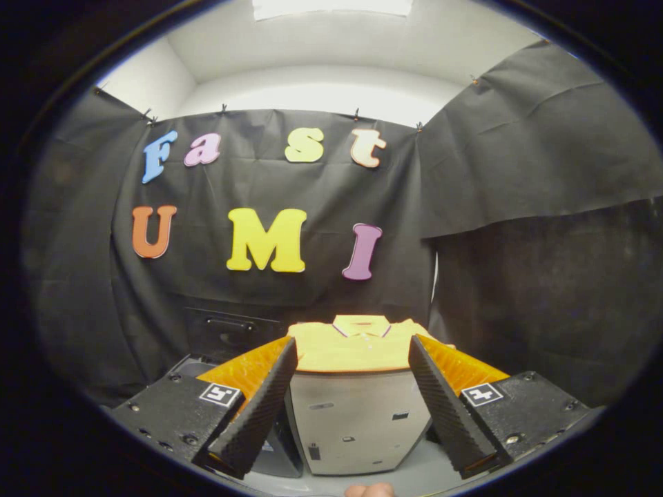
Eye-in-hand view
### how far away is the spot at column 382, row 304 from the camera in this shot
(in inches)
The spot at column 382, row 304 appears at a camera distance of 41.0 inches.

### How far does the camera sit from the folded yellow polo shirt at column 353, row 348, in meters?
In this image, the depth of the folded yellow polo shirt at column 353, row 348 is roughly 0.465 meters.

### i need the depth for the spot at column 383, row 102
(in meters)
The spot at column 383, row 102 is at a depth of 1.138 meters.

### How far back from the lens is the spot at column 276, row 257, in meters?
The estimated depth of the spot at column 276, row 257 from the camera is 0.979 meters.

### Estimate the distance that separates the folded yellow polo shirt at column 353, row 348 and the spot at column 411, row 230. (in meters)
The distance separating the folded yellow polo shirt at column 353, row 348 and the spot at column 411, row 230 is roughly 0.755 meters.

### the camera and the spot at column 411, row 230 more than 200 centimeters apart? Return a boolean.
false

